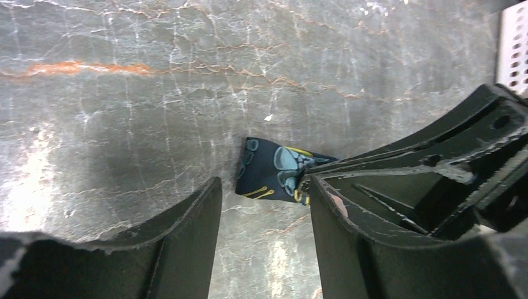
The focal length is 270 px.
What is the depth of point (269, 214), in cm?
18.9
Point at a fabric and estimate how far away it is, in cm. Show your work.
Location: (274, 163)
Opposite edges: (278, 199), (292, 147)
Size in pixels = sqrt((292 - 278)^2 + (199 - 147)^2) = 54 px
Real size ≈ 3.4 cm
Distance from the camera = focal length * real size / size in pixels = 270 * 3.4 / 54 = 17.0 cm
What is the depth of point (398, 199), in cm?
16.3
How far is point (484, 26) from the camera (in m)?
0.387
